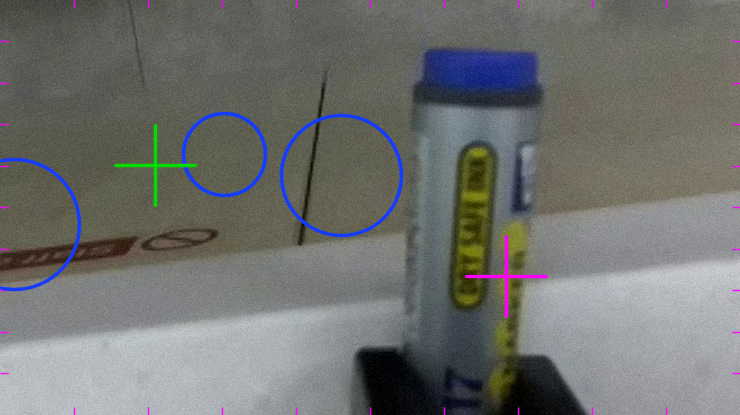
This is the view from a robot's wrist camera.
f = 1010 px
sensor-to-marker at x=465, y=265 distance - 152mm
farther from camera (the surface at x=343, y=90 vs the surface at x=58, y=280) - The surface at x=343, y=90
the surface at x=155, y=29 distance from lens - 1035mm
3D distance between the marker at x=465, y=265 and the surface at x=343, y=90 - 484mm
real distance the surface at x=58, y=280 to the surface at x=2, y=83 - 899mm
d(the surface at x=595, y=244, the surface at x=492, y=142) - 54mm
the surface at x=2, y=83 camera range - 1043mm
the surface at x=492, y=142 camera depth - 148mm
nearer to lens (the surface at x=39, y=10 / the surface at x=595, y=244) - The surface at x=595, y=244
